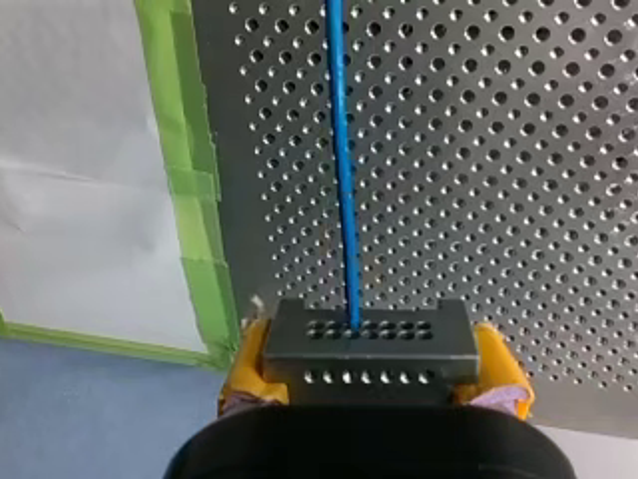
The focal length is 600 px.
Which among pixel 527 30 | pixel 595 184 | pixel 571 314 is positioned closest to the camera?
pixel 527 30

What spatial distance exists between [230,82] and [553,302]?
11.59 inches

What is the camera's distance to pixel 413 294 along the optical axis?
0.496 m

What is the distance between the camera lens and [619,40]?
0.341 meters

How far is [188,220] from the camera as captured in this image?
0.514 m

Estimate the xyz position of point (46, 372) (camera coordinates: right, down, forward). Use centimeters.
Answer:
(-33.0, 16.2, 75.5)

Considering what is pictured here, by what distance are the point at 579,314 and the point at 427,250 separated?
13.1 cm

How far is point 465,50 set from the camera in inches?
14.48

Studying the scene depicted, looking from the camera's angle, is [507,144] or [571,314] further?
[571,314]

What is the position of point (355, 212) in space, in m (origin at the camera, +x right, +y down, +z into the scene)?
(0.029, -0.021, 0.464)

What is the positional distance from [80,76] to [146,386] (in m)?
0.397

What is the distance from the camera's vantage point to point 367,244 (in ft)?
1.569

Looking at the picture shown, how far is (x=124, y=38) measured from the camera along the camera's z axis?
432 millimetres

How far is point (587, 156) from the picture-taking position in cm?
38.8

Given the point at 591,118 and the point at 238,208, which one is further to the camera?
the point at 238,208

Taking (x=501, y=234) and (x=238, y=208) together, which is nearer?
(x=501, y=234)

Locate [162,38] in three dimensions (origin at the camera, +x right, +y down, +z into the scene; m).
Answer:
(-0.105, -0.135, 0.420)

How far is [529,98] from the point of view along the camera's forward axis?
378mm

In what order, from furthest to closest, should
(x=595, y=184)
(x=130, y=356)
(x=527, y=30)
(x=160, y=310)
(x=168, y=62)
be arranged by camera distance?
1. (x=130, y=356)
2. (x=160, y=310)
3. (x=168, y=62)
4. (x=595, y=184)
5. (x=527, y=30)

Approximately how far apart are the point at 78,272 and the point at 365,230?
0.302 metres

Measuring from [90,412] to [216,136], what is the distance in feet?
1.551

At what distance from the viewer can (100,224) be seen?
553mm

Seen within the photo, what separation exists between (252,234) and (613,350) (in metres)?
0.312
